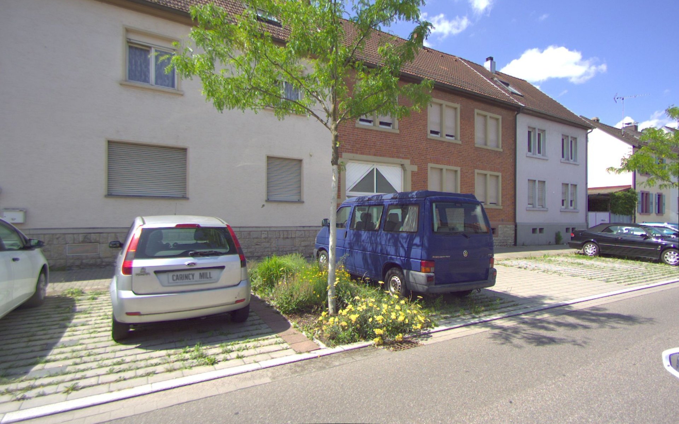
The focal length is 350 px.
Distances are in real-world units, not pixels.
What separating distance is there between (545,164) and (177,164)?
19.8 m

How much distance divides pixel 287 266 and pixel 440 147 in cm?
1141

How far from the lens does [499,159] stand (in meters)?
18.3

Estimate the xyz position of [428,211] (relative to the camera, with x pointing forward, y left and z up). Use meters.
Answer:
(5.82, -1.45, 0.05)

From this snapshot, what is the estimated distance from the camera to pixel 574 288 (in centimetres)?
770

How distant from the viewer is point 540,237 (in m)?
20.3

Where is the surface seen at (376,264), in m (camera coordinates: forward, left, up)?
(6.73, -0.65, -0.93)

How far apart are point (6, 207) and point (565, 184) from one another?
25882mm

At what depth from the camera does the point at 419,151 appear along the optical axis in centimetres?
1543

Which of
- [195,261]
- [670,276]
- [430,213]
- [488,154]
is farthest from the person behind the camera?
[488,154]

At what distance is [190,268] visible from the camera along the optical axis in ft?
13.5

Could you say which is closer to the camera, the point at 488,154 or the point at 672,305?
the point at 672,305

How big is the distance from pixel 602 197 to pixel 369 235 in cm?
2547

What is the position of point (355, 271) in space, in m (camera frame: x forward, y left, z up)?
(7.36, -0.29, -1.15)

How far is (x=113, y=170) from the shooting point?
9.65 meters

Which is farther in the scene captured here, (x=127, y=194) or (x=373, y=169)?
(x=373, y=169)

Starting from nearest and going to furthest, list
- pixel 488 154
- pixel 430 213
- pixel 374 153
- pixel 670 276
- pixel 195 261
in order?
pixel 195 261 → pixel 430 213 → pixel 670 276 → pixel 374 153 → pixel 488 154

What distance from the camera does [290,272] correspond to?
7.04 m

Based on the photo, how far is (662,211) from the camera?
98.6ft

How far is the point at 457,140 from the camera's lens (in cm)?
1666

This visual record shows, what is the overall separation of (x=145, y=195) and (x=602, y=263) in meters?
14.7

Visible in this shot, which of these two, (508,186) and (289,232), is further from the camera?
(508,186)

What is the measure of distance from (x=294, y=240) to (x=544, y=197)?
16074mm
